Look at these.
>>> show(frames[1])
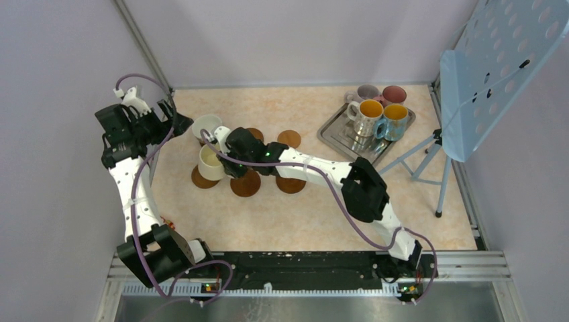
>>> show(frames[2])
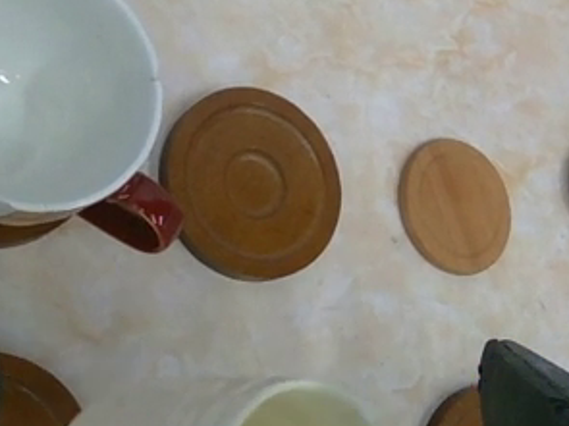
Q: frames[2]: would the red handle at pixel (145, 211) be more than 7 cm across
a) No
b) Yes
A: a) No
